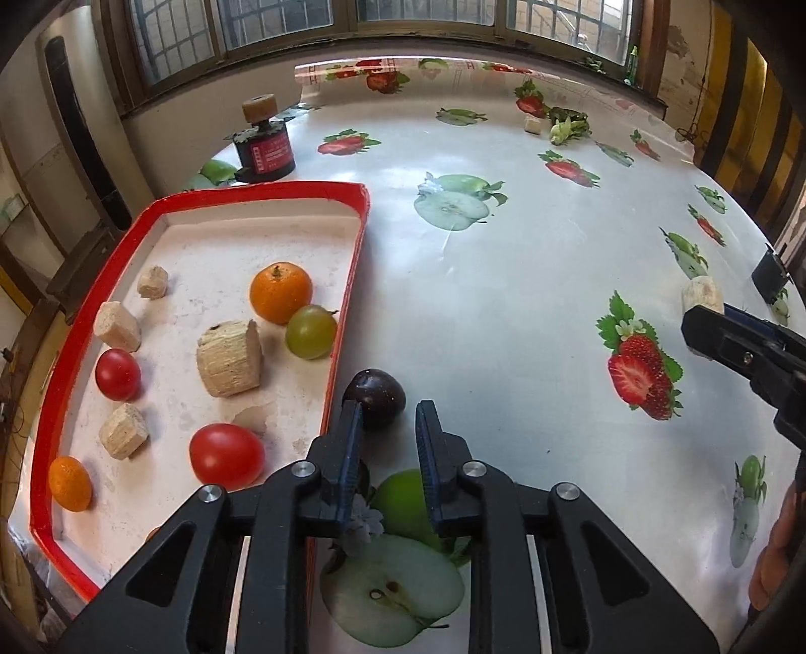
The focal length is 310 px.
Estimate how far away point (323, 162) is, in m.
0.295
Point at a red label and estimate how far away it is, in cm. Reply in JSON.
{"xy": [265, 151], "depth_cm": 25.1}
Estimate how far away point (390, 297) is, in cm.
18.3
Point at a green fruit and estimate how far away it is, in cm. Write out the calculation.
Location: (311, 332)
Endpoints: (305, 360), (316, 304)
Size in pixels = √((316 − 305)² + (360 − 304)²) = 57 px
True size ≈ 2.8 cm
Distance = focal length × true size / size in pixels = 310 × 2.8 / 57 = 15.2 cm
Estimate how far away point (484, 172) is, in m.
0.268
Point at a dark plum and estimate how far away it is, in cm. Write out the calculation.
Location: (377, 390)
Endpoints: (355, 374), (394, 420)
Size in pixels = √((394 − 355)² + (420 − 374)²) = 60 px
True size ≈ 2.7 cm
Distance = focal length × true size / size in pixels = 310 × 2.7 / 60 = 13.9 cm
